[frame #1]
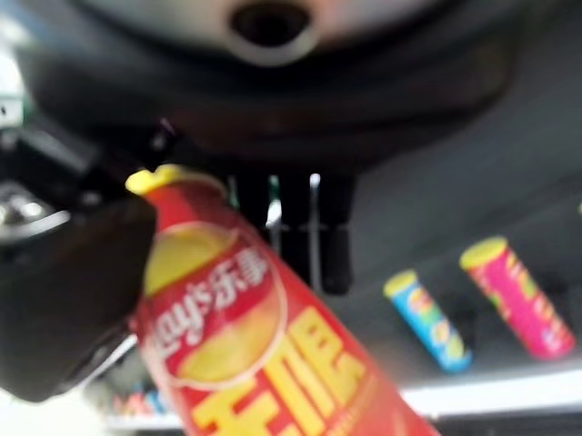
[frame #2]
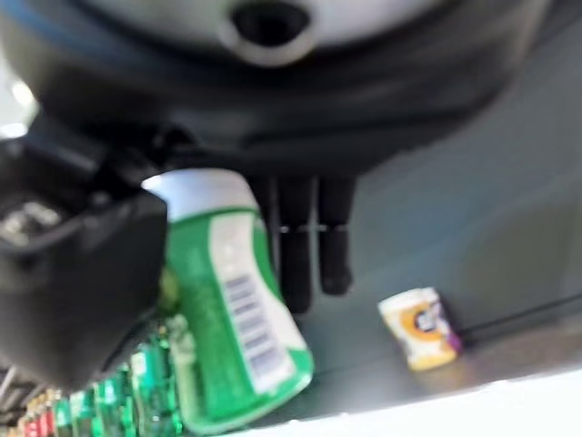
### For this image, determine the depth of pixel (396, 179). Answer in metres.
0.442m or so.

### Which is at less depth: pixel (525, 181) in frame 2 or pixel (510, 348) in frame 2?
Pixel (510, 348) in frame 2 is in front.

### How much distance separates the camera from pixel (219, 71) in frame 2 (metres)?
It's roughly 0.051m from the lens.

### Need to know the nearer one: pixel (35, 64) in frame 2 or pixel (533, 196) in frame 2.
Pixel (35, 64) in frame 2 is nearer the lens.

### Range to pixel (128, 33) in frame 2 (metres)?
I'd estimate 0.043m.

